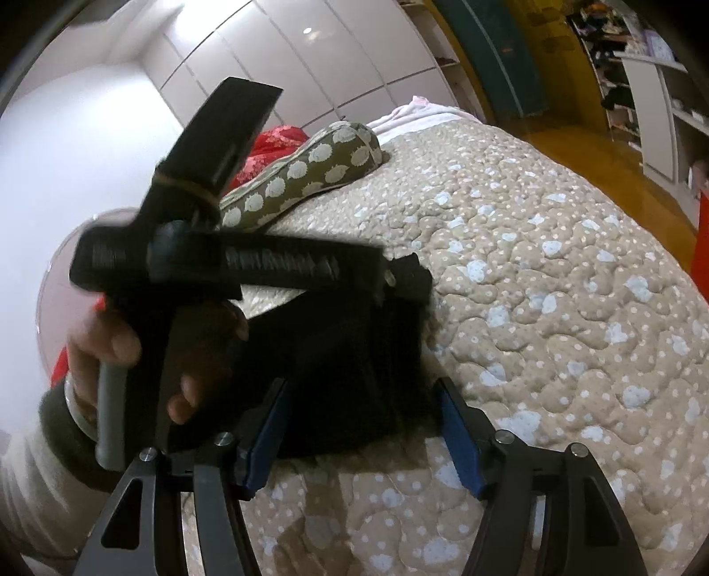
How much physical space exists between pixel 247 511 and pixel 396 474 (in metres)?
0.09

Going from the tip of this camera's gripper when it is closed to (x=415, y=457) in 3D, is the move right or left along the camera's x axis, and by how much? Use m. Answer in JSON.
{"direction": "right", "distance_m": 0.024}

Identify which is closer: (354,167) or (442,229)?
(442,229)

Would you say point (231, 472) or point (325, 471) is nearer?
point (231, 472)

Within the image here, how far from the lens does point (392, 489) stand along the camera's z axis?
0.324ft

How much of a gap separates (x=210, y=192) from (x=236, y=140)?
0.03 m

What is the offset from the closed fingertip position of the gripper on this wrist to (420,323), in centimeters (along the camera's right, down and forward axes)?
(3.3, -3.2, 1.5)

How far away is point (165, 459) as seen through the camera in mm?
66

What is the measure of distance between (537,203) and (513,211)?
2.1cm

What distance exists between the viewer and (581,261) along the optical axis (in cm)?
10.9

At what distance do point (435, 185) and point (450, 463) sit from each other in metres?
0.24

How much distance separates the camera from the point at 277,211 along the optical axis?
461 millimetres

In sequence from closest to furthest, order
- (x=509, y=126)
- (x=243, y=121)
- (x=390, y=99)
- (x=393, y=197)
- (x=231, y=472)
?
(x=231, y=472)
(x=243, y=121)
(x=393, y=197)
(x=390, y=99)
(x=509, y=126)

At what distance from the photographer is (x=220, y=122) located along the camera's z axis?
86mm

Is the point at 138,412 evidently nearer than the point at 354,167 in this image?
Yes

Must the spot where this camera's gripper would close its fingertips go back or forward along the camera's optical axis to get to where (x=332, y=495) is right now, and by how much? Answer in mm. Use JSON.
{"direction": "back", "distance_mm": 21}

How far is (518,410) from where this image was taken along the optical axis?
91 millimetres

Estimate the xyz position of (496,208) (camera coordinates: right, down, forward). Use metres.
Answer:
(0.104, -0.079, 0.173)

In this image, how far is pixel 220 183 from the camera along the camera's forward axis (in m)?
0.10

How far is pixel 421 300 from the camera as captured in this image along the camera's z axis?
148mm

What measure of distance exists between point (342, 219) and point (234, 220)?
260 mm

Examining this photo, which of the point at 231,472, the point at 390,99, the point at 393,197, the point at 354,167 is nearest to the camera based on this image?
the point at 231,472

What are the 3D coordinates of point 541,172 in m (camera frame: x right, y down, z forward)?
(0.166, -0.128, 0.179)

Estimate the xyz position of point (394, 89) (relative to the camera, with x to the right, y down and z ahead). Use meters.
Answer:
(0.275, -1.628, 1.467)

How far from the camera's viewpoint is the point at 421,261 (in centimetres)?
18.0

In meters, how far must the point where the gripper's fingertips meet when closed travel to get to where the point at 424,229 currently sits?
0.14
